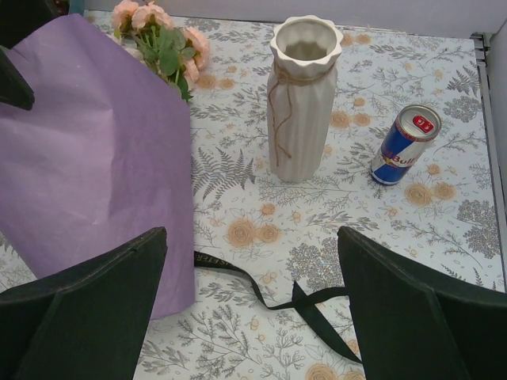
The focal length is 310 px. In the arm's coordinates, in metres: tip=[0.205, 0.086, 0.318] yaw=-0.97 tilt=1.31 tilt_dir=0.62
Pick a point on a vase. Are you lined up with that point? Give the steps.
Vase: pixel (305, 47)
Where the gripper would land if it went straight down: (268, 302)
Error right in the picture ~ 0.050 m
Error up in the picture ~ 0.239 m
Picture right, in the arm's axes = (cos(yaw), sin(yaw)) = (cos(-0.97), sin(-0.97)) = (0.565, -0.825)
Picture up, in the arm's axes = (-sin(yaw), cos(yaw)) = (0.825, 0.565)
Move = error right * picture right + error up * picture up = 0.050 * (0.565, -0.825) + 0.239 * (0.825, 0.565) = (0.225, 0.094) m
Goal = tip + move = (0.205, 0.086) + (0.225, 0.094) = (0.430, 0.180) m
Distance to move = sqrt(0.225**2 + 0.094**2) = 0.244 m
Lined up (within 0.02 m)? 0.244 >= 0.02, so no
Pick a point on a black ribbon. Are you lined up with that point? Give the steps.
Black ribbon: pixel (303, 302)
Where the gripper would land if it went straight down: (268, 302)
Error right in the picture ~ 0.048 m
Error up in the picture ~ 0.000 m
Picture right, in the arm's axes = (cos(yaw), sin(yaw)) = (cos(-0.97), sin(-0.97)) = (0.565, -0.825)
Picture up, in the arm's axes = (-sin(yaw), cos(yaw)) = (0.825, 0.565)
Move = error right * picture right + error up * picture up = 0.048 * (0.565, -0.825) + 0.000 * (0.825, 0.565) = (0.027, -0.040) m
Goal = tip + move = (0.205, 0.086) + (0.027, -0.040) = (0.232, 0.046) m
Distance to move = sqrt(0.027**2 + (-0.040)**2) = 0.048 m
Lined up (within 0.02 m)? 0.048 >= 0.02, so no
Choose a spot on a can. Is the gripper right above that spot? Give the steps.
Can: pixel (414, 130)
Where the gripper would land if it went straight down: (268, 302)
Error right in the picture ~ 0.184 m
Error up in the picture ~ 0.183 m
Picture right, in the arm's axes = (cos(yaw), sin(yaw)) = (cos(-0.97), sin(-0.97)) = (0.565, -0.825)
Picture up, in the arm's axes = (-sin(yaw), cos(yaw)) = (0.825, 0.565)
Move = error right * picture right + error up * picture up = 0.184 * (0.565, -0.825) + 0.183 * (0.825, 0.565) = (0.255, -0.048) m
Goal = tip + move = (0.205, 0.086) + (0.255, -0.048) = (0.460, 0.038) m
Distance to move = sqrt(0.255**2 + (-0.048)**2) = 0.259 m
Lined up (within 0.02 m)? 0.259 >= 0.02, so no
